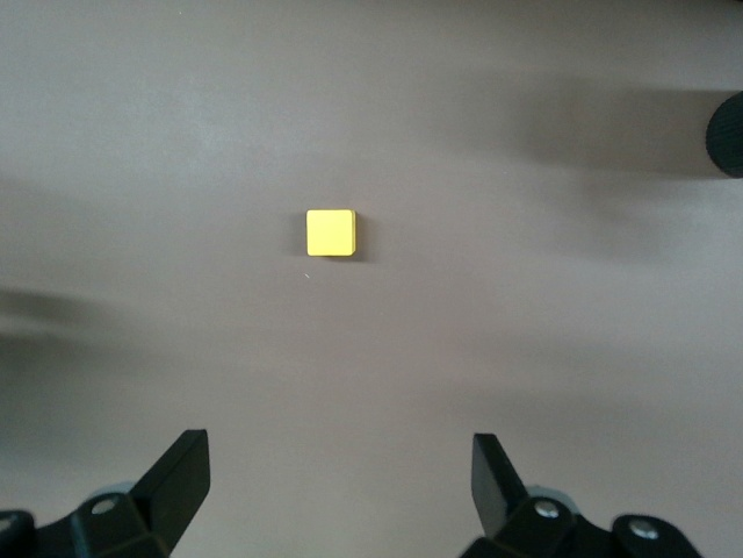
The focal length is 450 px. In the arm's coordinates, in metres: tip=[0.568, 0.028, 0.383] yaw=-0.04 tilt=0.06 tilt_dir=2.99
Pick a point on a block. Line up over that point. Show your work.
Block: pixel (331, 233)
Going straight down, the gripper lands at: (380, 295)
Offset right in the image: about -0.051 m
Offset up in the image: about 0.075 m
Image right, in the arm's axes = (cos(yaw), sin(yaw)) = (cos(-0.04), sin(-0.04)) = (0.999, -0.040)
Image up, in the arm's axes = (-sin(yaw), cos(yaw)) = (0.040, 0.999)
Move = offset right * image right + offset up * image up = -0.051 * (0.999, -0.040) + 0.075 * (0.040, 0.999) = (-0.048, 0.077) m
New position = tip + move = (0.568, 0.028) + (-0.048, 0.077) = (0.520, 0.105) m
Length of the move = sqrt((-0.048)^2 + 0.077^2) = 0.091 m
Lined up before moving (within 0.02 m)? 0.091 >= 0.02, so no
